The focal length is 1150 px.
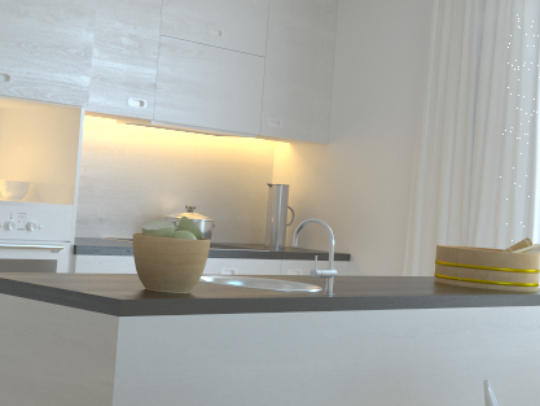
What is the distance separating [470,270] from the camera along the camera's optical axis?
4.35 meters

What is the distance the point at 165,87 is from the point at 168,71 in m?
0.08

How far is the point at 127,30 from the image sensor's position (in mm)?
5342

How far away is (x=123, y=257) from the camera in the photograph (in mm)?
5140

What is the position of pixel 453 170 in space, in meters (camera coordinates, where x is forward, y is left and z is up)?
(5.99, -0.92, 0.17)

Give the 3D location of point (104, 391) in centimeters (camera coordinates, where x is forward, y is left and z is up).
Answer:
(270, 39, -44)

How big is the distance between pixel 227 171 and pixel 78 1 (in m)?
1.92

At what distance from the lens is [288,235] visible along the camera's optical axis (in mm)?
6747

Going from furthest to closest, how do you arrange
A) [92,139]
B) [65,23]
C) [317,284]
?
[92,139] → [65,23] → [317,284]

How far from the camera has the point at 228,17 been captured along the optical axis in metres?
5.88

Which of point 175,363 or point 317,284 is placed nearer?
point 175,363

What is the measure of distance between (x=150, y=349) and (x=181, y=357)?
0.11m

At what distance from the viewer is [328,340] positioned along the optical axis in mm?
3304

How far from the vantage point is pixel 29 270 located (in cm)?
475

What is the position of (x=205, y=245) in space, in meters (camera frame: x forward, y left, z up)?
(2.99, 0.17, -0.11)

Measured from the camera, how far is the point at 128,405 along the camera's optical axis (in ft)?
8.91

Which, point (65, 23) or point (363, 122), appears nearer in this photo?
point (65, 23)

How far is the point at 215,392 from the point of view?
295cm

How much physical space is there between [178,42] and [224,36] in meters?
0.35

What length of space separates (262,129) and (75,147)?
1.46 m

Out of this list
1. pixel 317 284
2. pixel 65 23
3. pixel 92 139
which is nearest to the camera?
pixel 317 284

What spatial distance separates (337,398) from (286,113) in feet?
10.2

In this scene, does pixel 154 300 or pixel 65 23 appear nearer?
pixel 154 300
